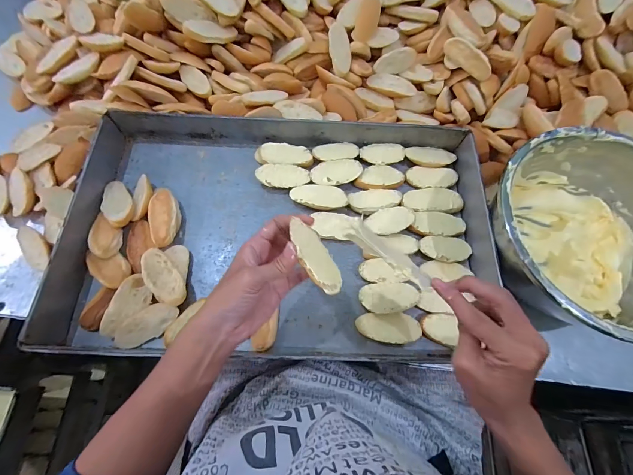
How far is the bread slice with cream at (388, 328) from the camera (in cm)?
42.0
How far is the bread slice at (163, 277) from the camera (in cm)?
40.9
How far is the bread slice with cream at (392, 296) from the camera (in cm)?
43.4
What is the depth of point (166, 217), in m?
0.45
